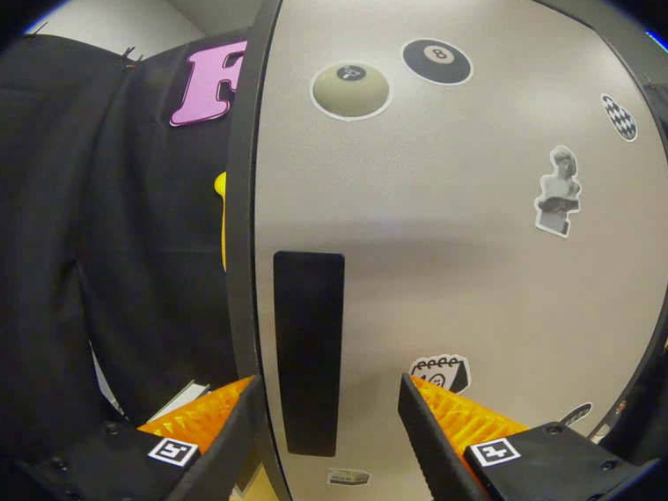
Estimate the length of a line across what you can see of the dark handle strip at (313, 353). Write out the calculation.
Actual span ≈ 3.9 cm
Opposite edges: (276, 353), (341, 353)
Span in the image = 341 − 276 = 65 px
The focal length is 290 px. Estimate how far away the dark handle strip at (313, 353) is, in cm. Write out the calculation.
Distance = focal length × actual span / span in the image = 290 × 3.9 / 65 = 17.4 cm
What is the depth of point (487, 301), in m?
0.15
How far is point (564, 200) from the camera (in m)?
0.14
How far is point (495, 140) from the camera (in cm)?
13.5
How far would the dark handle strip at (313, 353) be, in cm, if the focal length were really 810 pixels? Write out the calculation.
Distance = focal length × actual span / span in the image = 810 × 3.9 / 65 = 48.6 cm
